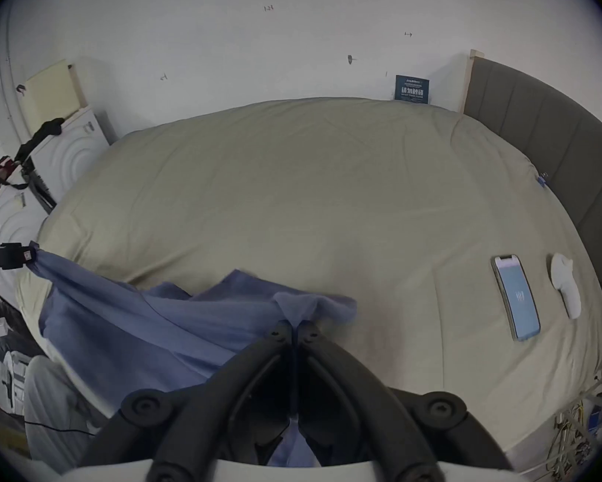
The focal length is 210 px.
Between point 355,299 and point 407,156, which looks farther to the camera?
point 407,156

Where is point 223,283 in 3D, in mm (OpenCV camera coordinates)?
(-99, 55, 254)

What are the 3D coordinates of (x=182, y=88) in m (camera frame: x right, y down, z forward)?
(-0.632, -0.805, 0.803)

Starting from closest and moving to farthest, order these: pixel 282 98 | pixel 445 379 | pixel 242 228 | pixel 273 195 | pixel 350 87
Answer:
pixel 445 379 → pixel 242 228 → pixel 273 195 → pixel 350 87 → pixel 282 98

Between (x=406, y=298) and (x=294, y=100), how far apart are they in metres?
0.88

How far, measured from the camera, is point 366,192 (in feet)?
1.17

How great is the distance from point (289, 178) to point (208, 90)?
89.0cm

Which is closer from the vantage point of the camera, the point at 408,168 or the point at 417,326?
the point at 417,326

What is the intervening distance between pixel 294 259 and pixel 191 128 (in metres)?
0.77

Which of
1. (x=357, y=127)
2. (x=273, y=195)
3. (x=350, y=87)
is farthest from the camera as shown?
(x=350, y=87)

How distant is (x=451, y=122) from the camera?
1.819 ft

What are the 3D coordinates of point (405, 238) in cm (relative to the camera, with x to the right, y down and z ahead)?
(15.7, -0.3, 29.2)

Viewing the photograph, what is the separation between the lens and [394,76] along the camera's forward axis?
0.71 meters

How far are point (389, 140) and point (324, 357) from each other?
544 millimetres

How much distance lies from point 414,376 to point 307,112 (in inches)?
30.21

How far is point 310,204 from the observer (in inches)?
13.76

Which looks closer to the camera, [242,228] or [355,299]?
[355,299]

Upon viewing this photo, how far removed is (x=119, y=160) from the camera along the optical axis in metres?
0.65

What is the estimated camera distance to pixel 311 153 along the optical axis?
0.46m

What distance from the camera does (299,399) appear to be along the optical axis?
84mm

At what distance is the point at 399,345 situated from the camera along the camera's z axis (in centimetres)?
20.6

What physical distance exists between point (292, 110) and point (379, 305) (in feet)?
2.34

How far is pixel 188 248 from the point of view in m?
0.32
